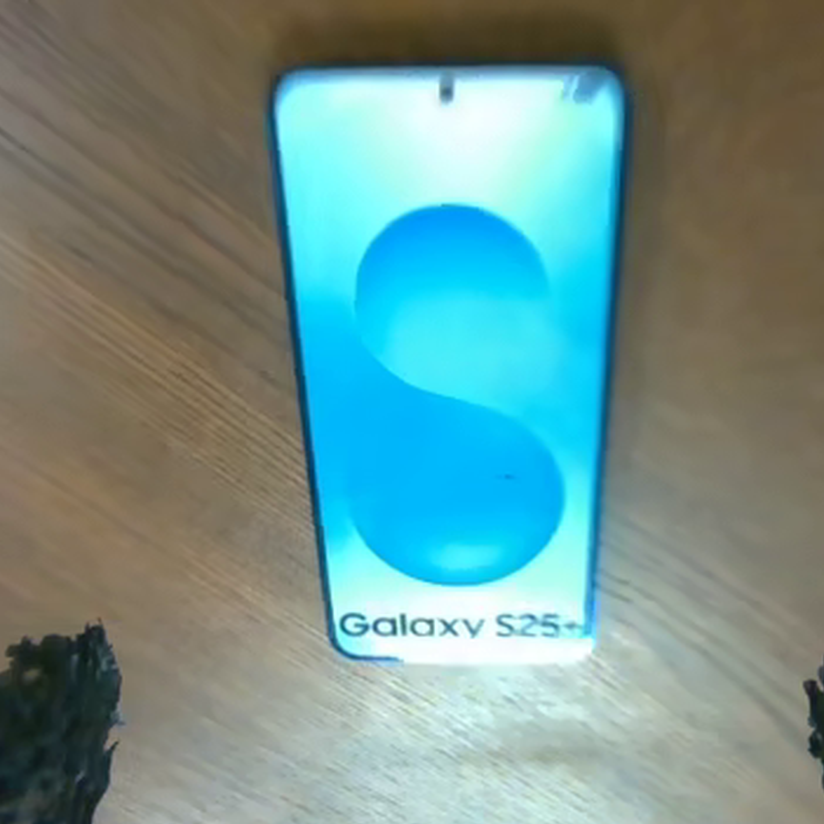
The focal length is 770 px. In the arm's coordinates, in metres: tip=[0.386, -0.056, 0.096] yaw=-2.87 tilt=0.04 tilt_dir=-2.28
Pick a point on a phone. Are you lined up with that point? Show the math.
Phone: at (449, 165)
Going straight down, the gripper lands at: (466, 391)
Gap right in the picture ≈ -0.004 m
Gap up in the picture ≈ 0.053 m
Picture right, in the arm's axes = (cos(yaw), sin(yaw)) = (cos(-2.87), sin(-2.87)) = (-0.963, -0.268)
Picture up, in the arm's axes = (-sin(yaw), cos(yaw)) = (0.268, -0.963)
Move = gap right × picture right + gap up × picture up = -0.004 × (-0.963, -0.268) + 0.053 × (0.268, -0.963) = (0.018, -0.050) m
Target = tip + move = (0.386, -0.056) + (0.018, -0.050) = (0.404, -0.106) m
Distance to move = √(0.018² + (-0.050)²) = 0.053 m
Lined up (within 0.02 m)? 0.053 ≥ 0.02, so no
